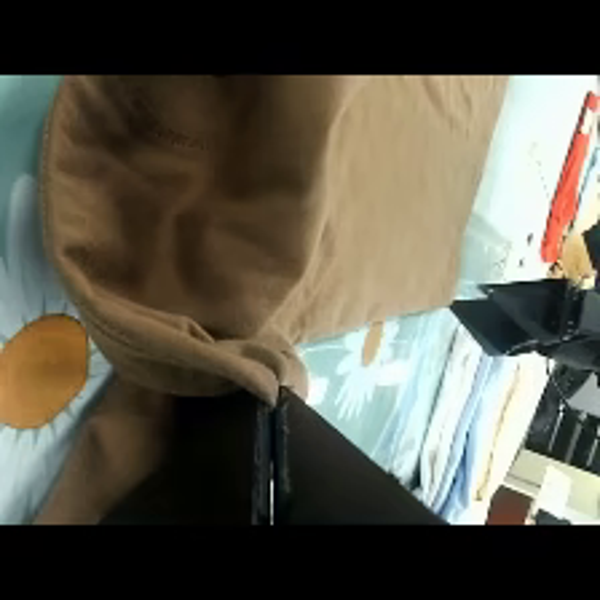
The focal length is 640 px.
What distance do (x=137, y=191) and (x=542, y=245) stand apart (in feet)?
3.100

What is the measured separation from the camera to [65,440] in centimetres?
22.3

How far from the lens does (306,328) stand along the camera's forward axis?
14.10 inches

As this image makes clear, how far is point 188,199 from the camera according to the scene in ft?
0.715

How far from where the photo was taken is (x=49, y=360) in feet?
0.678

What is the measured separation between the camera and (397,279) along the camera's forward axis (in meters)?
0.468

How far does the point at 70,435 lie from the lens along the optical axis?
225 mm

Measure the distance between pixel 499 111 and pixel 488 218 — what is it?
5.03 inches

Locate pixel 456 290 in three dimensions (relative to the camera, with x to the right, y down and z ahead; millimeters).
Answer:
(174, -20, 633)

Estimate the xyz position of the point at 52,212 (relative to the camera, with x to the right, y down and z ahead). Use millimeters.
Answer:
(-66, -28, 186)

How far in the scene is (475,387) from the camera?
2.741 feet

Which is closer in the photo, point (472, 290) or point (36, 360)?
point (36, 360)

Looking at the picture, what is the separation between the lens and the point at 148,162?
209mm

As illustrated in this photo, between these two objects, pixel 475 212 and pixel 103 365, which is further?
pixel 475 212

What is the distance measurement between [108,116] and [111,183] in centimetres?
2.0

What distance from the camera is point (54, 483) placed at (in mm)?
224

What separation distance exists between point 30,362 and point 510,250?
0.729m

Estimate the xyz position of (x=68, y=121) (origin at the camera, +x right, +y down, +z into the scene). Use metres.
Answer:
(-0.061, -0.054, 0.184)

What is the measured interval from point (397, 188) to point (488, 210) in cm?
28.2

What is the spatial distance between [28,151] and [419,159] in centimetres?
31.1

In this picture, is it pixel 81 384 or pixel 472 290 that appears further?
pixel 472 290
